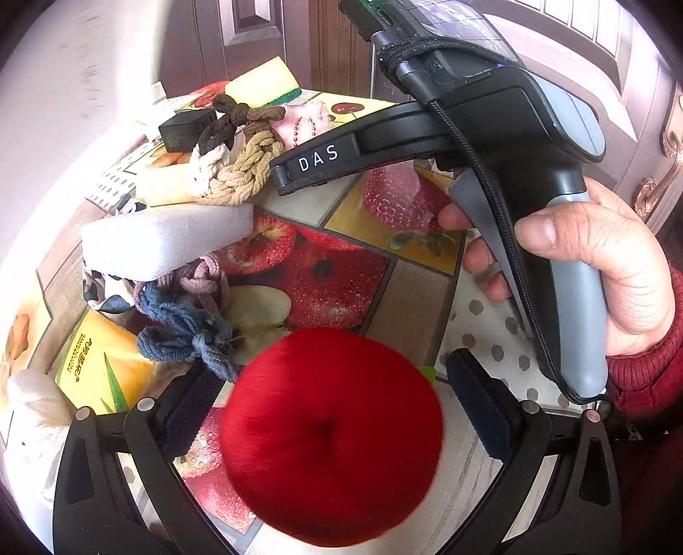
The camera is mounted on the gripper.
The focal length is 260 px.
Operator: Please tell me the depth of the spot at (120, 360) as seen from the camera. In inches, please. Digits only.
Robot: 3.0
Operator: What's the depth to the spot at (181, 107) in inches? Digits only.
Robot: 12.4
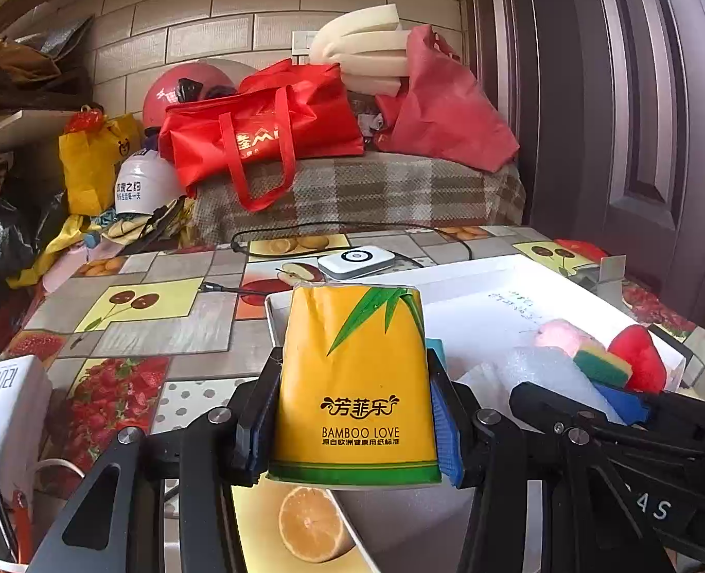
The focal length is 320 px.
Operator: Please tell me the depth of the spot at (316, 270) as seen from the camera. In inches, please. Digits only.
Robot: 16.0
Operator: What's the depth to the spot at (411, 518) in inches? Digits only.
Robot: 4.9
